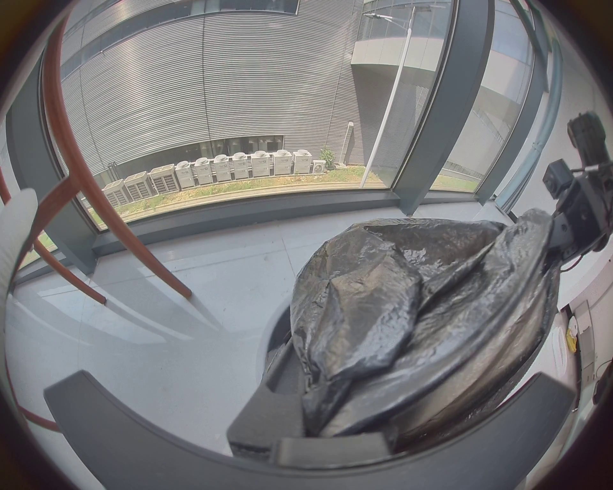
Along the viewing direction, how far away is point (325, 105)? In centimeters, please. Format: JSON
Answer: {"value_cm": 43.9}
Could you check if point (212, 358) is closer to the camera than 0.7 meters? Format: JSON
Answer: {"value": true}
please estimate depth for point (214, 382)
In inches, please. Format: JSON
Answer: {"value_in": 10.9}
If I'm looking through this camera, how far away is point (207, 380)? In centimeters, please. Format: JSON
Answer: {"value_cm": 27.6}
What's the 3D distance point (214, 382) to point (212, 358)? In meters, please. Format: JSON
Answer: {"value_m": 0.057}
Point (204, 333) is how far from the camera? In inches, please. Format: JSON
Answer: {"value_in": 13.5}
